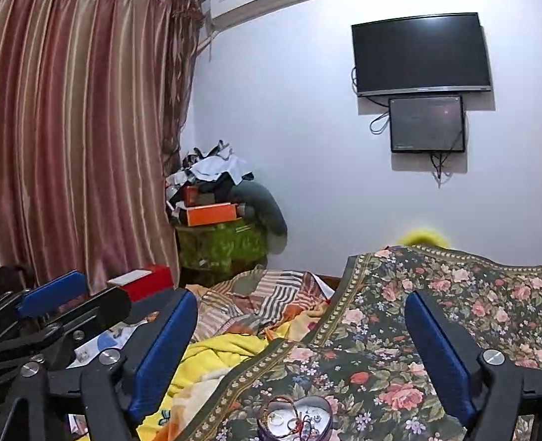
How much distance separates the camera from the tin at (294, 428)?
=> roughly 0.329 metres
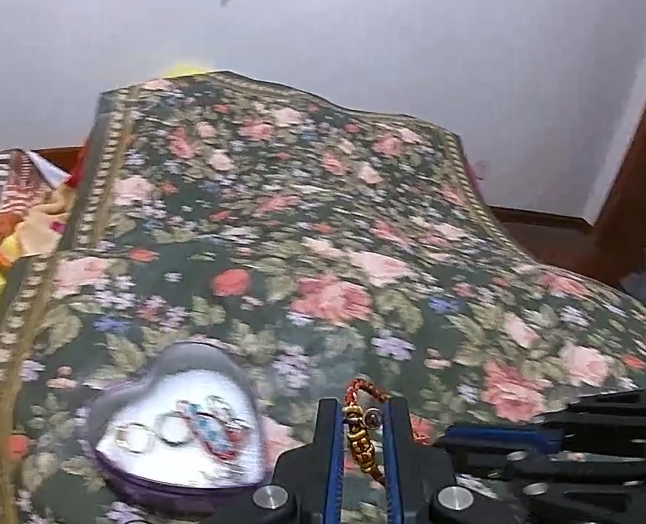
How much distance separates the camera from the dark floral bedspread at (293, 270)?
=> roughly 0.349 metres
